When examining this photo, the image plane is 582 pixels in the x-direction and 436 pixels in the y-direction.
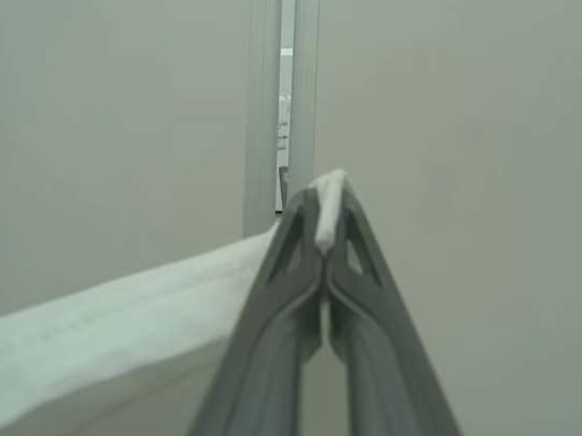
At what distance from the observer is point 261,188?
0.652 m

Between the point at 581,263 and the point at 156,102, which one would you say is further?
the point at 156,102

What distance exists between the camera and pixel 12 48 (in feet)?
2.360

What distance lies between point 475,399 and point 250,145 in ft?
1.287

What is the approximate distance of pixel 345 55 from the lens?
643mm

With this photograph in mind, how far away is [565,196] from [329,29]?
0.345 meters

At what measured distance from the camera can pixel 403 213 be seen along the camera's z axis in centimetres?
62.8

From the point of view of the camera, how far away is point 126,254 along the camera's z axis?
0.697 m

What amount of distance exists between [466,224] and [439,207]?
0.036 m

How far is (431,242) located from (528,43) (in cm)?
26.4

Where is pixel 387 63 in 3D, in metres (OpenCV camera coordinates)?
(0.120, -0.192, 0.632)

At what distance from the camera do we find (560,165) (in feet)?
1.922

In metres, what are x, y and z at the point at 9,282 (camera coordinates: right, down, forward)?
(-0.377, 0.085, 0.723)

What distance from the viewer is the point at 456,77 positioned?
0.614m

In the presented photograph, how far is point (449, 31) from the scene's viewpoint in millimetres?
616

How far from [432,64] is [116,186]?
43.4 cm

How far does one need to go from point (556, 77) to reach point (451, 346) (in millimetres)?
335

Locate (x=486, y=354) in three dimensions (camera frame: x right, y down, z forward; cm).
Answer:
(22.0, 15.3, 60.1)

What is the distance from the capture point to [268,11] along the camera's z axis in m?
0.642

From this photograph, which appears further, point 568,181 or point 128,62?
point 128,62
